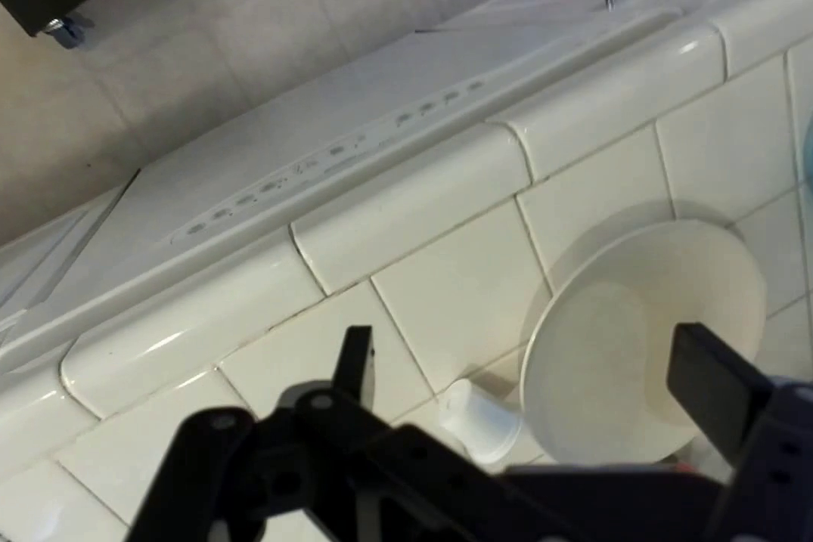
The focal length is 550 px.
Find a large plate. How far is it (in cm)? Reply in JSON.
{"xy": [589, 370], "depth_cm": 42.2}
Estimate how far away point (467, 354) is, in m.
0.40
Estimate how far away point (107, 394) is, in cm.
33.0
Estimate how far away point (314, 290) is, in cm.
34.5
